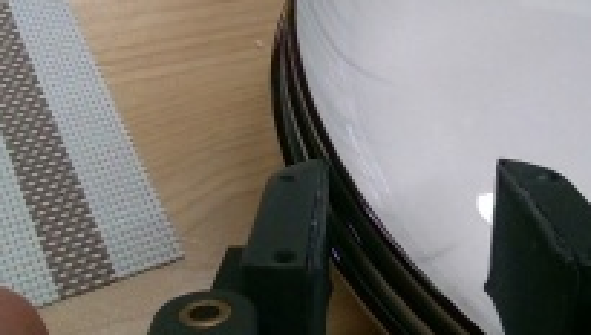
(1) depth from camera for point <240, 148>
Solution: 160 mm
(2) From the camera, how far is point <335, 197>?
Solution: 97 mm
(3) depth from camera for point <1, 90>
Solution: 155 mm
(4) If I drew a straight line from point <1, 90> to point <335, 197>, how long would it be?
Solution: 98 mm
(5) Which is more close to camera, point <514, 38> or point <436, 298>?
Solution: point <436, 298>
